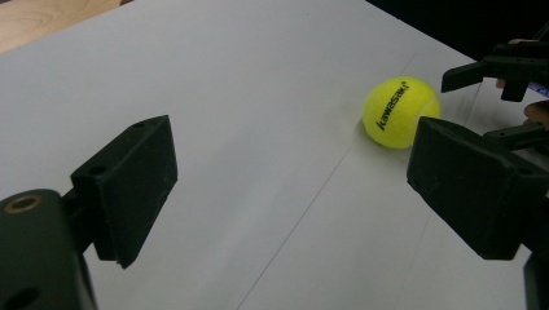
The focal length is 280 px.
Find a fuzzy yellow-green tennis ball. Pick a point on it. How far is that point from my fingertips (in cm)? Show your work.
Where the fingertips would meet: pixel (286, 142), depth: about 10.8 cm
Fuzzy yellow-green tennis ball: pixel (400, 100), depth: about 23.7 cm
Forward = object depth - fingertip depth = 23.7 - 10.8 = 12.9 cm
Right of the fingertips: about 10.2 cm
Down from the fingertips: about -4.2 cm
Total distance = sqrt(forward^2 + right^2 + down^2) = sqrt(12.9^2 + 10.2^2 + (-4.2)^2) = 17.0 cm
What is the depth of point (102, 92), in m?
0.252
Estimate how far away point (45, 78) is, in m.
0.248
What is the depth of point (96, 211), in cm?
6.7
